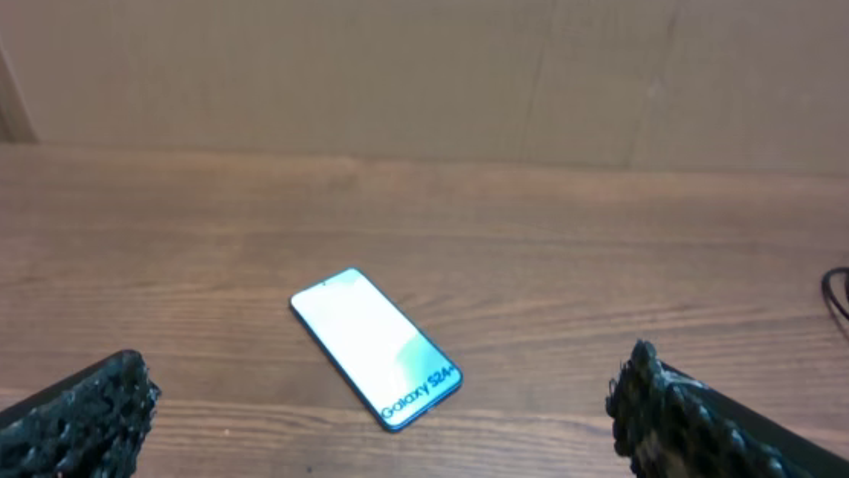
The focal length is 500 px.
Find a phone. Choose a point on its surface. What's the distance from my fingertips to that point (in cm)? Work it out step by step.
Where the fingertips would meet: pixel (387, 379), depth ≈ 9.5 cm
Phone: pixel (402, 376), depth ≈ 38.6 cm
Ahead = object depth − fingertip depth = 38.6 − 9.5 = 29.1 cm
Right of the fingertips ≈ 0.8 cm
Down from the fingertips ≈ 10.0 cm
Distance = √(ahead² + right² + down²) = √(29.1² + 0.8² + 10.0²) = 30.8 cm
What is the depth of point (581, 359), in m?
0.414
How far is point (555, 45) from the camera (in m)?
0.591
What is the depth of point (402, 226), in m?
0.556
